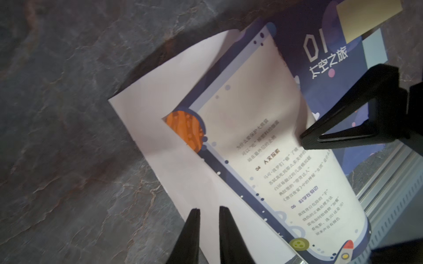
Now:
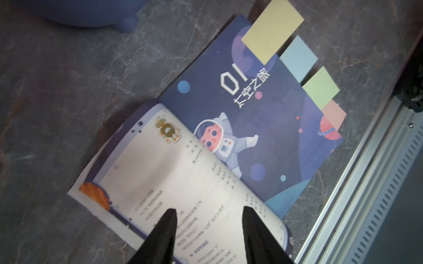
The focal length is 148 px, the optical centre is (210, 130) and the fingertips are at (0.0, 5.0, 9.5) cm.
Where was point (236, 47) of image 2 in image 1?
[328, 12]
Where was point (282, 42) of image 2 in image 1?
[369, 28]
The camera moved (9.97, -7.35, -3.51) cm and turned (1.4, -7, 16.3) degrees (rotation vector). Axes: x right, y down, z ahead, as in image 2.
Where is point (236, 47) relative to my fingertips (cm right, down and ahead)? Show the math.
In image 1: (328, 12)
Lens distortion: small
Corrected for the turn = (328, 12) rotated by (-1.4, 7, -16.3) degrees = (315, -26)
Parallax in x = 315 - 236 = 79 px
Pixels from centre = 315 - 210 = 105 px
Depth = (focal length * move right - pixels from centre * move ahead) / parallax = (148 * 9.97 - 105 * (-3.51)) / 79 = (1475.56 - (-368.55)) / 79 = 1844.11 / 79 = 23.3 cm
Right of the camera: about 4.1 cm
Down from the camera: about -12.2 cm
Offset = (right, down, depth) - fingertips = (4.1, -12.2, 23.3) - (0.0, 5.0, 9.5) = (4.1, -17.2, 13.8) cm
Would the fingertips close on that exact spot? no
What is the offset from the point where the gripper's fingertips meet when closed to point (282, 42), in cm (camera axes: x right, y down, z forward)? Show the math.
In image 1: (369, 28)
Lens distortion: small
Corrected for the turn = (369, 28) rotated by (-1.4, 7, -16.3) degrees = (368, -28)
Parallax in x = 368 - 282 = 86 px
Pixels from centre = 368 - 210 = 158 px
Depth = (focal length * move right - pixels from centre * move ahead) / parallax = (148 * 9.97 - 158 * (-3.51)) / 86 = (1475.56 - (-554.58)) / 86 = 2030.14 / 86 = 23.6 cm
Right of the camera: about 11.7 cm
Down from the camera: about -13.1 cm
Offset = (right, down, depth) - fingertips = (11.7, -13.1, 23.6) - (0.0, 5.0, 9.5) = (11.7, -18.1, 14.1) cm
Would the fingertips close on that exact spot? no
